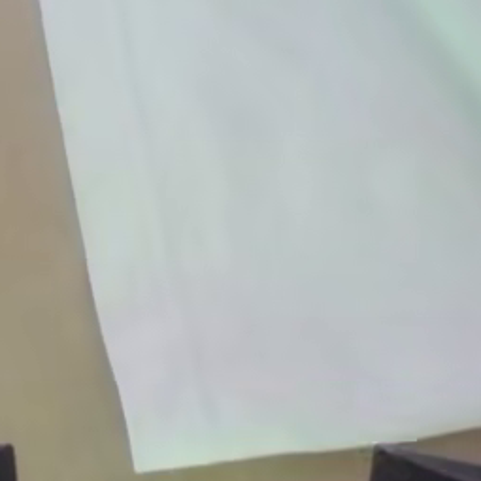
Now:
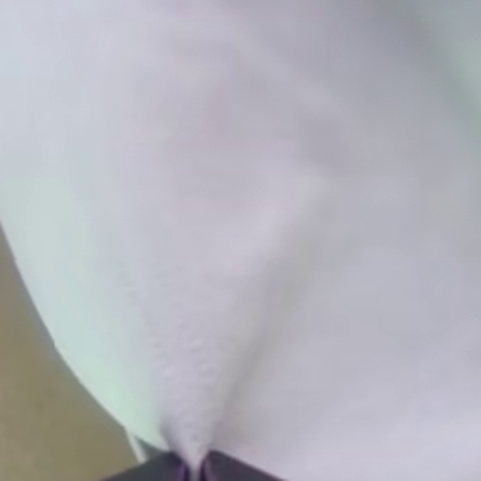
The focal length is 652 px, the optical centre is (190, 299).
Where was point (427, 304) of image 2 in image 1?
[420, 259]
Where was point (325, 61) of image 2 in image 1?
[344, 58]
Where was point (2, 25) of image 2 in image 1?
[82, 21]
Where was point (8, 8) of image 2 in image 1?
[86, 7]
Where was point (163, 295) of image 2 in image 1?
[212, 244]
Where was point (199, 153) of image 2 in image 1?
[241, 132]
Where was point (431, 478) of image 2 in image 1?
[419, 400]
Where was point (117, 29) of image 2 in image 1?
[177, 28]
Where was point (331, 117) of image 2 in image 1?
[347, 105]
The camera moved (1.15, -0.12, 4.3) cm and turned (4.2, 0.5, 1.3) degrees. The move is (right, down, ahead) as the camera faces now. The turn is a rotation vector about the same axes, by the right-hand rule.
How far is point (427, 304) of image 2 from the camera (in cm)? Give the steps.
In image 1: (420, 259)
Lens distortion: too large to triangulate
Estimated depth ≈ 17.5 cm
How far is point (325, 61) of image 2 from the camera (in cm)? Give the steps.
In image 1: (344, 58)
Lens distortion: too large to triangulate
Estimated depth ≈ 17.2 cm
